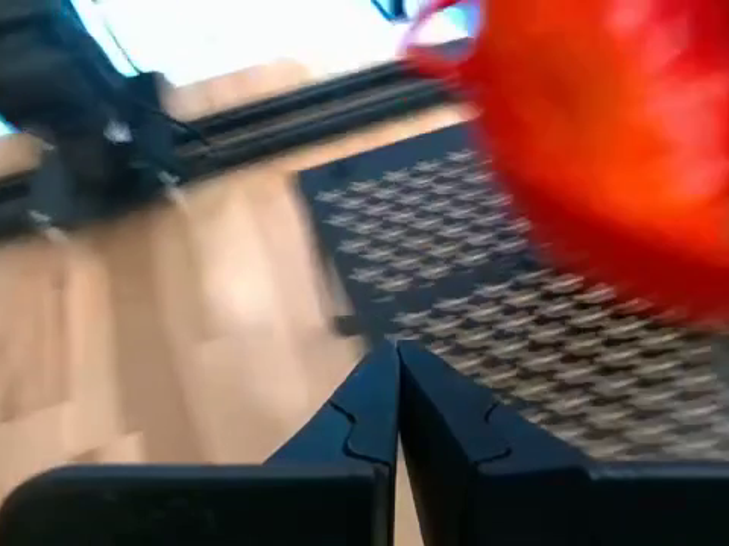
I'd like to know how much farther the spot at (96, 182) is than the spot at (260, 448) from where the camera is. Answer in inches. Round it.
5 inches

Camera-to-spot at (8, 354) range? Answer in inches. Round it.
13 inches

Compute the norm of the vector from the spot at (143, 334) to the spot at (96, 182). Answer in inches. Round it.
6 inches

When you look at this photo, can you tell me which of the two, the spot at (555, 220) or the spot at (143, 334), is positioned farther away from the camera that took it?
the spot at (143, 334)

What's the depth to the spot at (664, 425)? Answer in inches. Round it.
6 inches

what is distance of the spot at (421, 150) to the camera
Answer in inches. Round it.
9 inches

Estimate the true distance between the spot at (555, 220) and the spot at (8, 354). Answer in inches. Round it.
15 inches

